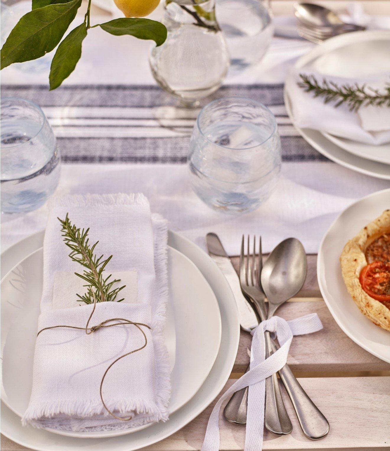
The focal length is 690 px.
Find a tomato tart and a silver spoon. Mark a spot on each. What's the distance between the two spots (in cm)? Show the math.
Tomato tart: at (370, 270), depth: about 64.0 cm
Silver spoon: at (277, 293), depth: about 64.7 cm
Offset in the image plane: about 8.9 cm
Depth offset = 64.7 - 64.0 = 0.7 cm
Straight-line distance = sqrt(offset in the image plane^2 + depth offset^2) = sqrt(8.9^2 + 0.7^2) = 8.9 cm
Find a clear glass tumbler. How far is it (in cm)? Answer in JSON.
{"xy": [234, 155], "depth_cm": 66.3}
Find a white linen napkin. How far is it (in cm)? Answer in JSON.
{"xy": [97, 349], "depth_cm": 56.7}
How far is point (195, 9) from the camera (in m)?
0.735
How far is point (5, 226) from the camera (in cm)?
71.5
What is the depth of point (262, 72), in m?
0.890
